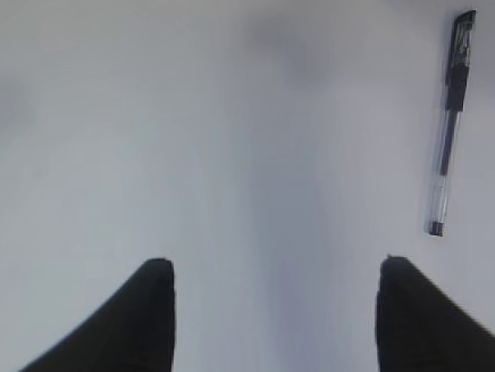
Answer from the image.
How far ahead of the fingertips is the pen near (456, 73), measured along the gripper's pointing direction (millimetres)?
265 mm

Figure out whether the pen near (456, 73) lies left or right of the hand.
Right

